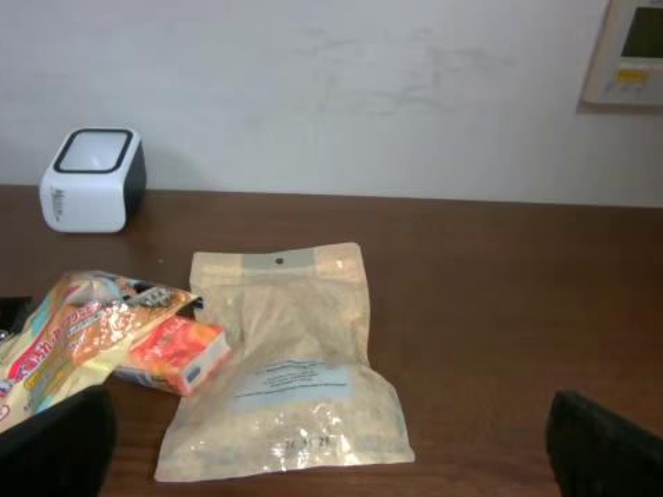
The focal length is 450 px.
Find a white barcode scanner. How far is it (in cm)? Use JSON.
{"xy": [91, 187], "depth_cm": 48.4}
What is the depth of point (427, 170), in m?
0.627
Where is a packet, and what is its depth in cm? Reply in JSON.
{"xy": [294, 409], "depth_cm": 26.4}
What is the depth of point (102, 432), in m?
0.090
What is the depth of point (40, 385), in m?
0.267
